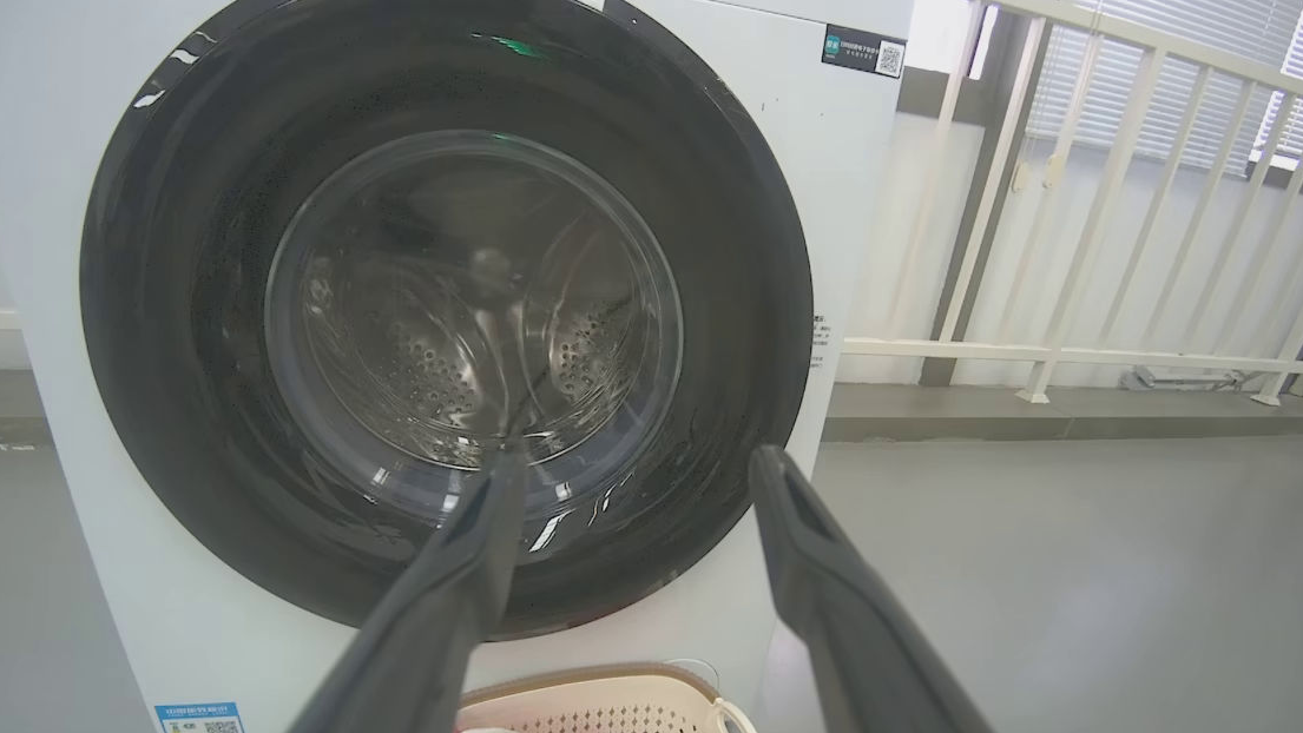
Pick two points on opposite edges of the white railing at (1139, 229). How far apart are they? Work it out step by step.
Actual size: about 85.3 cm
Edges: (1111, 365), (1180, 38)
Size in the image = sqrt((1180 - 1111)^2 + (365 - 38)^2) = 334 px
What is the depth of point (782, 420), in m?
0.448
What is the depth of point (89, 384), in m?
0.369
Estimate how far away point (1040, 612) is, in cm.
88.2
